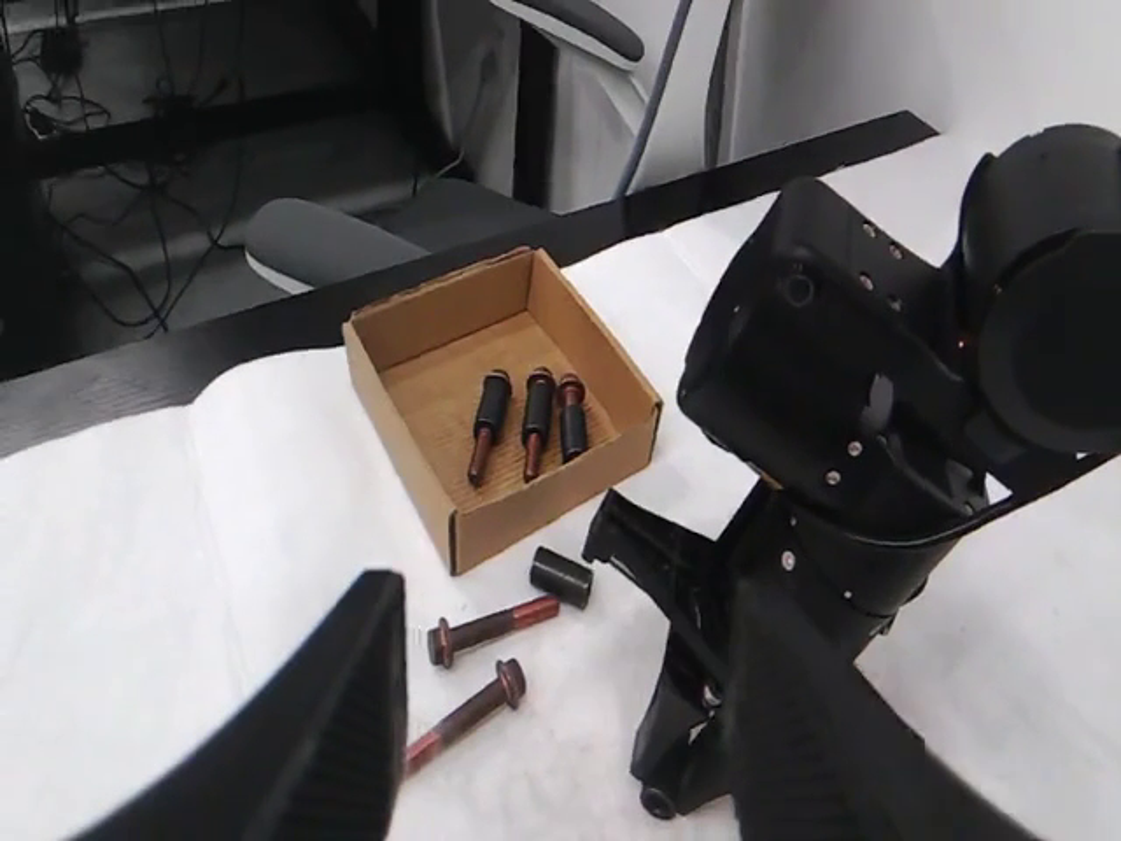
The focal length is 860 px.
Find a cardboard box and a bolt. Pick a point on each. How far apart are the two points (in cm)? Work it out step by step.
Cardboard box: at (423, 349), depth ≈ 54.7 cm
Bolt: at (508, 687), depth ≈ 37.5 cm
Difference across the image ≈ 16.6 cm
Depth difference = 54.7 - 37.5 = 17.2 cm
Distance = √(difference across the image² + depth difference²) = √(16.6² + 17.2²) = 23.9 cm
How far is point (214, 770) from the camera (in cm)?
7.7
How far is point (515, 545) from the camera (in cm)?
44.2
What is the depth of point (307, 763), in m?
0.078
